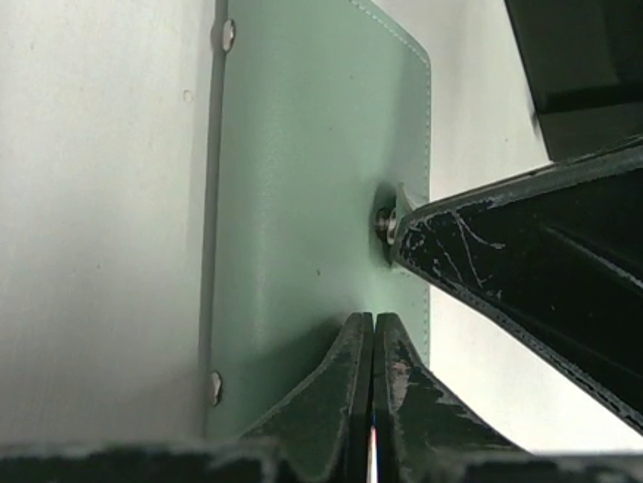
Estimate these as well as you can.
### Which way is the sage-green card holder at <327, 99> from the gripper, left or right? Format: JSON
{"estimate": "left"}

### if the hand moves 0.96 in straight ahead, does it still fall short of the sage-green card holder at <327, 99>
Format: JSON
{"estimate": true}

